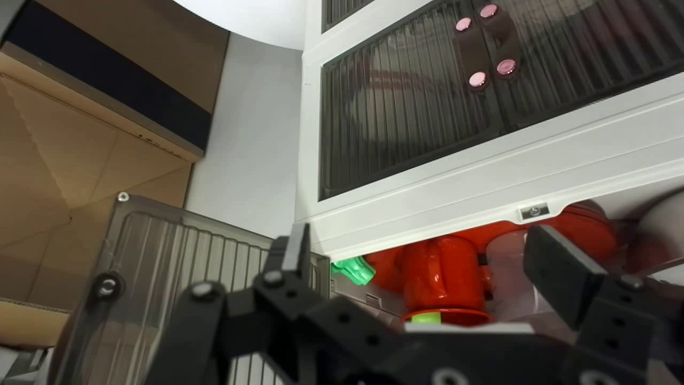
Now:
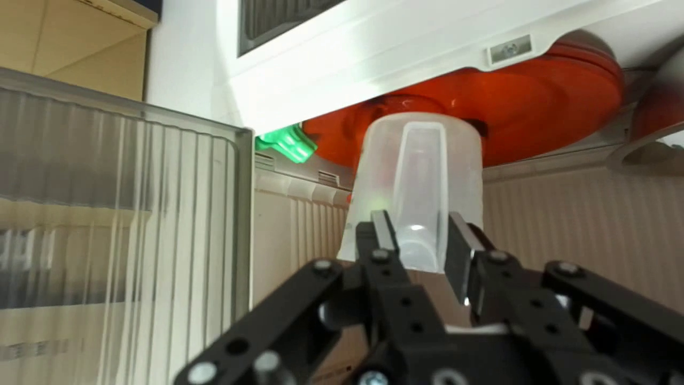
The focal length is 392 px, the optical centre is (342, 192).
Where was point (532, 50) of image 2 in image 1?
[550, 213]
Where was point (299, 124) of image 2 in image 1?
[360, 253]
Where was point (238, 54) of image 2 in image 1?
[319, 199]
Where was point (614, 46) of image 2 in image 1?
[603, 205]
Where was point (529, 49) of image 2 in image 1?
[547, 212]
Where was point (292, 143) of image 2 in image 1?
[357, 268]
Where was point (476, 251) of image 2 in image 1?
on the gripper
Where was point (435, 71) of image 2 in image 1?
[481, 222]
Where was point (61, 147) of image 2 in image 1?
[209, 267]
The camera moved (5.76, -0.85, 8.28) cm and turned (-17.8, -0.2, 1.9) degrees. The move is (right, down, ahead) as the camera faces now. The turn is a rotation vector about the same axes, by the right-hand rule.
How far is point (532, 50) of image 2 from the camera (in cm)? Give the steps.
In image 1: (550, 213)
Lens distortion: small
Without the rotation = (550, 213) rotated by (17.8, 0.2, -1.9) degrees = (558, 81)
Parallax in y = 81 - 50 = 31 px
Pixels from centre = 81 - 192 = -111 px
Depth = (focal length * move down - pixels from centre * move ahead) / parallax = (392 * (-0.85) - (-111) * 8.28) / 31 = (-333.2 - (-919.08)) / 31 = 585.88 / 31 = 18.9 cm
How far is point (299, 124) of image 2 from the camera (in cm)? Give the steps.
In image 1: (360, 253)
Lens distortion: small
Without the rotation = (360, 253) rotated by (17.8, 0.2, -1.9) degrees = (361, 130)
Parallax in x = 361 - 299 = 62 px
Pixels from centre = 361 - 342 = 19 px
Depth = (focal length * move right - pixels from centre * move ahead) / parallax = (392 * 5.76 - 19 * 8.28) / 62 = (2257.92 - 157.32) / 62 = 2100.6 / 62 = 33.9 cm
